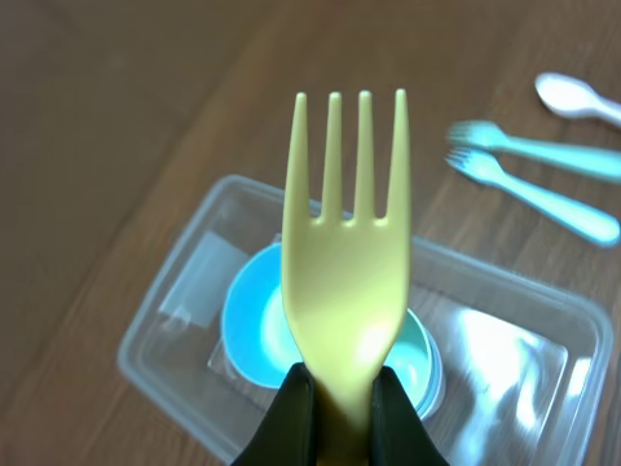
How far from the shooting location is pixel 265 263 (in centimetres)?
37.7

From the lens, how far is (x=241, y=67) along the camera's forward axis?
0.60 metres

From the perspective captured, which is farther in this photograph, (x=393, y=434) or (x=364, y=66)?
(x=364, y=66)

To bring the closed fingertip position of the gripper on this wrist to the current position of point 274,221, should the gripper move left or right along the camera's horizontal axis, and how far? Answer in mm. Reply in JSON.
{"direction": "left", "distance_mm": 42}

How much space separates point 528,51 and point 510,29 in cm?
3.9

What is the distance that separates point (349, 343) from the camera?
0.292 feet

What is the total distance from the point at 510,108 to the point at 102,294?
0.51 meters

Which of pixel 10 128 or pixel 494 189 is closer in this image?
pixel 494 189

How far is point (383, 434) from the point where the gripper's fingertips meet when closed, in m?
0.03

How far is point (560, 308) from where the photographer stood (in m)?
0.23

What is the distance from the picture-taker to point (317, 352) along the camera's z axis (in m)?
0.09

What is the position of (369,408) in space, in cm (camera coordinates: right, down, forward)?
(1.2, 3.7, 8.7)

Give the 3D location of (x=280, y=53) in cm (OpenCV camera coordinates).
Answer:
(-4.0, -24.4, 57.6)

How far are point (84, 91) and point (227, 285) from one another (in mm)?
276

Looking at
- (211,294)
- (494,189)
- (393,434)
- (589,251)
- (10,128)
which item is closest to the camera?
(393,434)

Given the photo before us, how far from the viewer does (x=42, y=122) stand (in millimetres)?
467

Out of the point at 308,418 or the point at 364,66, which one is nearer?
the point at 308,418

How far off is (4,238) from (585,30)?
2.098 ft

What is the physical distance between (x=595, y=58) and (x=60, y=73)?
537 millimetres

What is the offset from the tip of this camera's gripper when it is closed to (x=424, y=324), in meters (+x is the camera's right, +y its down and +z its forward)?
(0.090, 0.043, 0.253)

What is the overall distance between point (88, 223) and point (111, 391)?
205 millimetres

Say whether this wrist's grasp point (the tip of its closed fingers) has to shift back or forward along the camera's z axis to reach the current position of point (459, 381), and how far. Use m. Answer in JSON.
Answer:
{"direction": "forward", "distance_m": 0.225}

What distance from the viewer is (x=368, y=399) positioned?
3.47 inches

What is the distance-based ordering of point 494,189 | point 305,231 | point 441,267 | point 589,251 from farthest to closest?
point 494,189, point 589,251, point 441,267, point 305,231

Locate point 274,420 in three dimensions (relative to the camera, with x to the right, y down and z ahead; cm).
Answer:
(-0.6, 3.0, 6.8)

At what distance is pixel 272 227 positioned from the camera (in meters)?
0.43

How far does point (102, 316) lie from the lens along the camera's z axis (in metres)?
0.53
